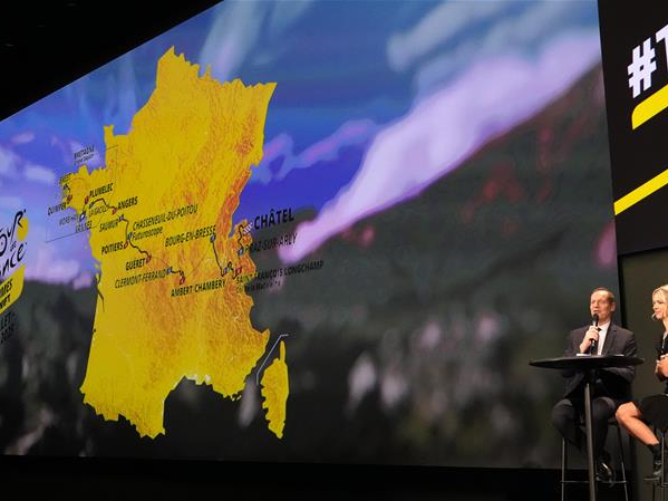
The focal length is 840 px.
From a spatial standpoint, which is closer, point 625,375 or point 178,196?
point 625,375

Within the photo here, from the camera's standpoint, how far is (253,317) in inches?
211

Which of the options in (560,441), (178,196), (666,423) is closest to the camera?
(666,423)

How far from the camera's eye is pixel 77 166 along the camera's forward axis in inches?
273

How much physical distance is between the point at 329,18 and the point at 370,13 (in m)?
0.33

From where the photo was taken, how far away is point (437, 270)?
4.58m

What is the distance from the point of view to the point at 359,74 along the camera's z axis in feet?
16.8

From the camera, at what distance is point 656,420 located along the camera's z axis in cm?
328

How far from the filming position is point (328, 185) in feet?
16.8

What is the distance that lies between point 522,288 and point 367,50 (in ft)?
5.93

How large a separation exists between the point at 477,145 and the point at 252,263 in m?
1.72

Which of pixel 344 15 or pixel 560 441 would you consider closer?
pixel 560 441

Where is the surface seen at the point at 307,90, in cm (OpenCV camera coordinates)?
(-17, -102, 536)

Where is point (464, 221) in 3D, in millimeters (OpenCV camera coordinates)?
(704, -156, 4536)

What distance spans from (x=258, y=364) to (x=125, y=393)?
4.40 ft

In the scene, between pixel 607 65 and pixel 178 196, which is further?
pixel 178 196

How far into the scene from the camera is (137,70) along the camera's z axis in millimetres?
6550

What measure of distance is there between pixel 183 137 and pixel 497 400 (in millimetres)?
3041

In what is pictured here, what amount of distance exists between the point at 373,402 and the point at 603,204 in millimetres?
1656

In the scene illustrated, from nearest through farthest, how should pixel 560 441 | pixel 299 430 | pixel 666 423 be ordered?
pixel 666 423, pixel 560 441, pixel 299 430

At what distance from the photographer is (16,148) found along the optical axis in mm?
7689

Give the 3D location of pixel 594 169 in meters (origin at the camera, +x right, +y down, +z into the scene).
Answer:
(1.28, -0.40, 4.11)

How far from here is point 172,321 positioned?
19.2 ft
